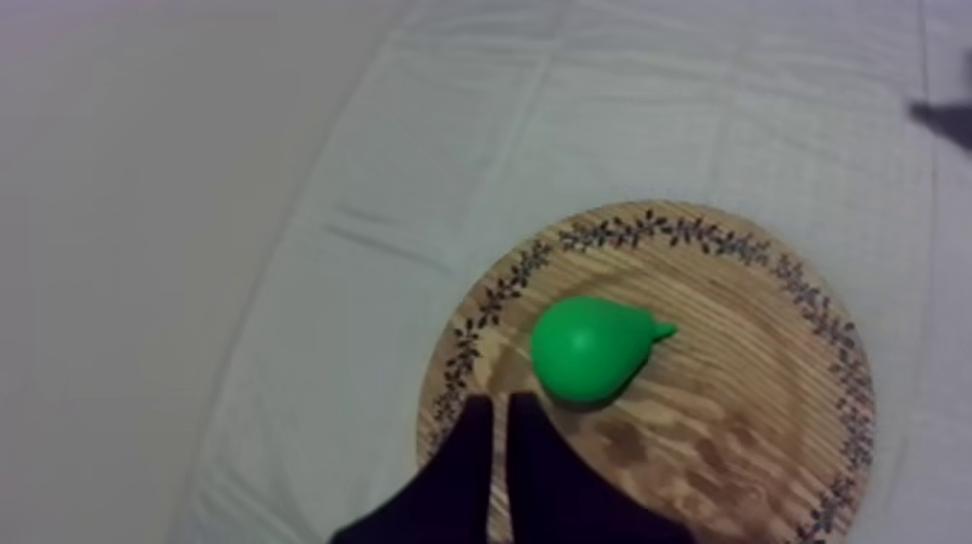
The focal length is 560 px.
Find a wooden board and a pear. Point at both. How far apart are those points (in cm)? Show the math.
Wooden board: at (731, 440), depth ≈ 33.9 cm
Pear: at (595, 334), depth ≈ 35.0 cm
Gap across the image ≈ 12.0 cm
Depth gap = 35.0 − 33.9 = 1.1 cm
Total distance = √(gap across the image² + depth gap²) = √(12.0² + 1.1²) = 12.1 cm
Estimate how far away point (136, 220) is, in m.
0.45
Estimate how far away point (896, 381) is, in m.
0.30
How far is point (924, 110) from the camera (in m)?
0.34
